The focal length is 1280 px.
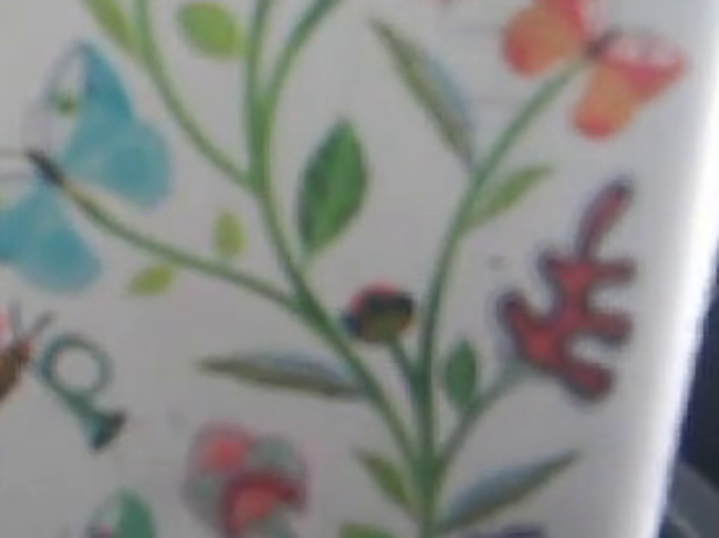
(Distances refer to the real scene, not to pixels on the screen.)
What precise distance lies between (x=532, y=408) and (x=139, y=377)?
2.3 cm

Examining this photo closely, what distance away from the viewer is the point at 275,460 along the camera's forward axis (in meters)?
0.08

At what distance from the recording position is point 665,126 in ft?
0.24

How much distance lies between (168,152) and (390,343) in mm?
17

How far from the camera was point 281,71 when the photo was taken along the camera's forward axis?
7.0 cm

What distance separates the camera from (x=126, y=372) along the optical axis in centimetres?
7.8

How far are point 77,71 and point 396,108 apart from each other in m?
0.02

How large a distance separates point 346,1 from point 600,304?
0.02 metres

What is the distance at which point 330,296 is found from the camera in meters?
0.07

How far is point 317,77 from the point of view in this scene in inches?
2.77

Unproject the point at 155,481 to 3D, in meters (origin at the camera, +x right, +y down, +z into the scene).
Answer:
(-0.013, 0.013, 0.080)

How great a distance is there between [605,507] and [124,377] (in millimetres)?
30

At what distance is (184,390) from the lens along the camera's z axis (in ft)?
0.26

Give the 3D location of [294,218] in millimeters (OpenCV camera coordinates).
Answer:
(-4, -3, 73)

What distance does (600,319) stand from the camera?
3.05 inches

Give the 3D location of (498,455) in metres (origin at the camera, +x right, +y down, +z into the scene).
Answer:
(0.008, 0.011, 0.080)

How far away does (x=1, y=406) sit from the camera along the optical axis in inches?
3.12
